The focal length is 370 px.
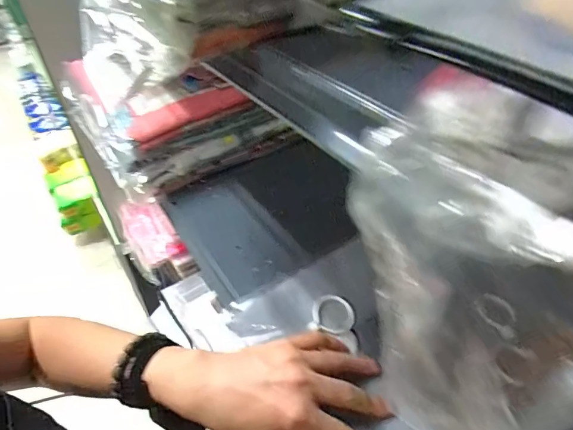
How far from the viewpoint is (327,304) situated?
0.407 meters

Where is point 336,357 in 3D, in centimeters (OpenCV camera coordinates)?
(4.7, 13.4, 35.1)

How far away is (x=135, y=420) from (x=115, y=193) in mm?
883

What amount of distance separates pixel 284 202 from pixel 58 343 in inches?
18.18

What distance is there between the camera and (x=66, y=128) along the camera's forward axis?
238.1cm

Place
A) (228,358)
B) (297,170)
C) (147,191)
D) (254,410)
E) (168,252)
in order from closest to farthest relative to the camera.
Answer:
(254,410)
(228,358)
(147,191)
(297,170)
(168,252)

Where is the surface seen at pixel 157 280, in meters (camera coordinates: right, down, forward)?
(-0.322, 0.162, 0.898)

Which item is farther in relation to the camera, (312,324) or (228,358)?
(312,324)

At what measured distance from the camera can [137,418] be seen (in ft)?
4.265

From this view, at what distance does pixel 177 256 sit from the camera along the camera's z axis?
891 millimetres

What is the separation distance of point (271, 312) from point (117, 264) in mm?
2016

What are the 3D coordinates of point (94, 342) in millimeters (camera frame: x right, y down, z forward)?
(-214, 142, 400)

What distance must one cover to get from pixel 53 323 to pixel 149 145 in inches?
11.56

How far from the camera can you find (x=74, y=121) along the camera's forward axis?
0.751 m

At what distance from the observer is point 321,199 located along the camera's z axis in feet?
2.512

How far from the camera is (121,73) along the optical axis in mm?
561

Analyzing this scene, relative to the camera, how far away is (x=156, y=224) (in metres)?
0.921

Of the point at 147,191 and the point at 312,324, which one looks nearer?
the point at 312,324

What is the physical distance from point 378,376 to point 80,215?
2.097m

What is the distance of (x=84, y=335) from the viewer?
1.333 ft

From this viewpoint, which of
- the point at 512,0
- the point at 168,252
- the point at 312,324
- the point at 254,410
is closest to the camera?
the point at 512,0

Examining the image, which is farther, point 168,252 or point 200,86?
point 168,252

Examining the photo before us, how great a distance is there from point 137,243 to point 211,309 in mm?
284
